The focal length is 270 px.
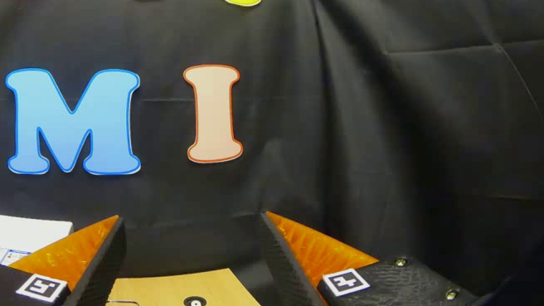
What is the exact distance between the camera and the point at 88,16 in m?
0.447

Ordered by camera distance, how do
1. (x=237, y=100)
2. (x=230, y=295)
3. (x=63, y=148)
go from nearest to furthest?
(x=63, y=148) → (x=230, y=295) → (x=237, y=100)

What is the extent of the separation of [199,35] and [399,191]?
2.384 feet

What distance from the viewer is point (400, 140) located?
25.34 inches

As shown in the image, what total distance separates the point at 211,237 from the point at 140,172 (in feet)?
1.015

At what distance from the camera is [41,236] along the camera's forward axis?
0.344m

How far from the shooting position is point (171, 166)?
25.49 inches

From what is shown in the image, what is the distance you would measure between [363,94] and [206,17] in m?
0.514

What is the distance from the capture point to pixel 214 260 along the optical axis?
75.6 centimetres

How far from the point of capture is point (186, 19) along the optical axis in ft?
1.997

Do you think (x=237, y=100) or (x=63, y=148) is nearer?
(x=63, y=148)

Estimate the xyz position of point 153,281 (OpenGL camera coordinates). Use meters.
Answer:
(-0.278, -0.417, -0.601)

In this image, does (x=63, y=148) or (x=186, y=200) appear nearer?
(x=63, y=148)

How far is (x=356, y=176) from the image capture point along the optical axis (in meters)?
0.735

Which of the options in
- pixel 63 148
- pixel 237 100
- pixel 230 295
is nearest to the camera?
pixel 63 148

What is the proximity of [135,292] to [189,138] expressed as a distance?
498mm

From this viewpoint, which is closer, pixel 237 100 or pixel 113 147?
pixel 113 147

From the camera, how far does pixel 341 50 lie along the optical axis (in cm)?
74.0

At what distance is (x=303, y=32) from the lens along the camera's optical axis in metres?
0.788

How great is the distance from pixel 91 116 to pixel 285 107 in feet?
1.819

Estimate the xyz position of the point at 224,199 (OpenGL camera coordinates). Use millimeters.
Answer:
(-130, -153, -750)

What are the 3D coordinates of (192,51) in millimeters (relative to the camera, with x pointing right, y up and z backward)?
(-202, 308, -636)

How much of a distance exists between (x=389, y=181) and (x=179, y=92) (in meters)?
0.621
